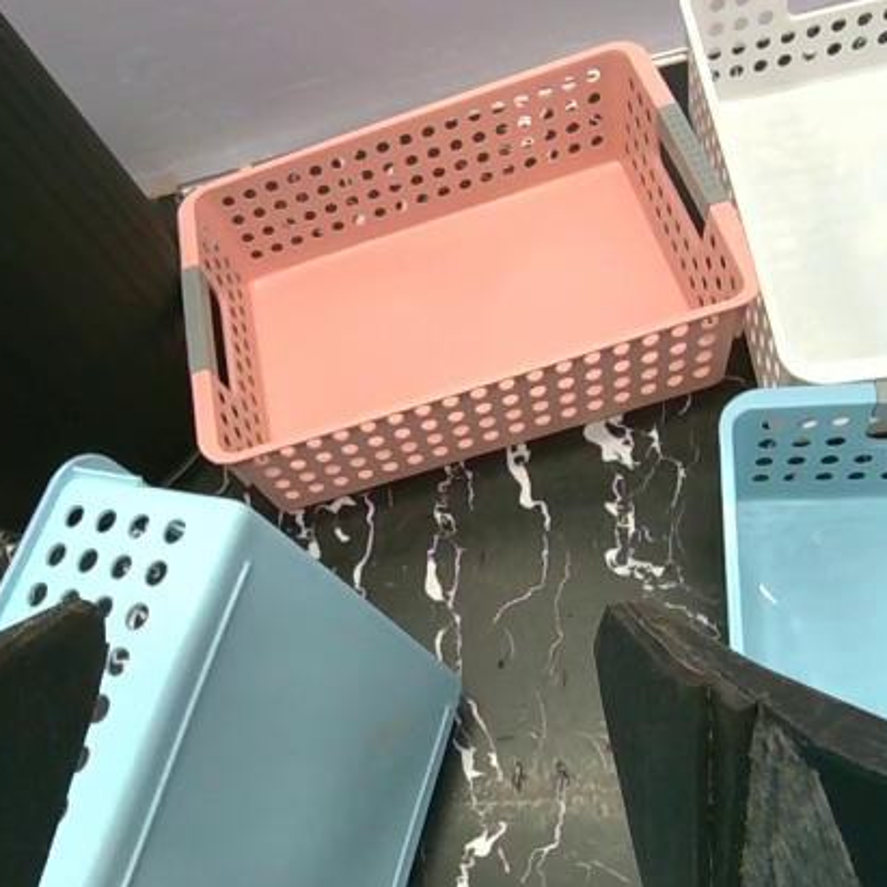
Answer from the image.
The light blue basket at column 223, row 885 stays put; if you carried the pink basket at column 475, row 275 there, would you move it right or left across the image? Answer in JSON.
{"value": "left"}
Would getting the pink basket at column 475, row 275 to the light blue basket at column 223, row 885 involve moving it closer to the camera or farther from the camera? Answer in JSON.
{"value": "closer"}
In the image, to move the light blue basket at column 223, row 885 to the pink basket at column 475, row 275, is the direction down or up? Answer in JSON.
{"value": "up"}
